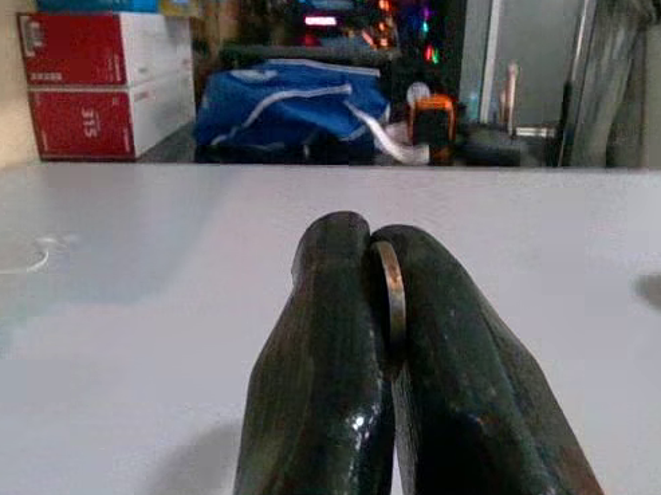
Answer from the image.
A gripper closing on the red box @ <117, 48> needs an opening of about 3.9 inches.
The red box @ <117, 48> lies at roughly 30.6 inches from the camera.
